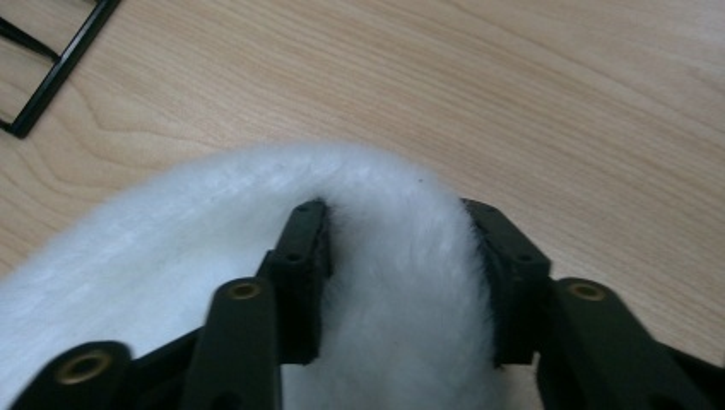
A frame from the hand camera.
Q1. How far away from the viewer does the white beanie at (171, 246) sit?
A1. approx. 0.109 m

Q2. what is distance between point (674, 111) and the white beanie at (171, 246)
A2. approx. 0.169 m

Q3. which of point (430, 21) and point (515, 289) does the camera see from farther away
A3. point (430, 21)

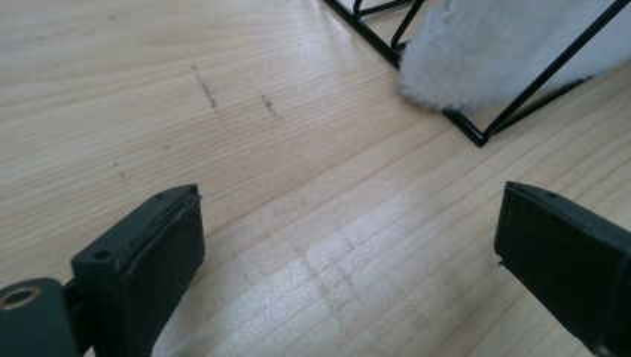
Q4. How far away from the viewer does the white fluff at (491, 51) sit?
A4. approx. 0.115 m

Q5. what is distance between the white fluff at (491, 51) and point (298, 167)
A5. approx. 0.082 m

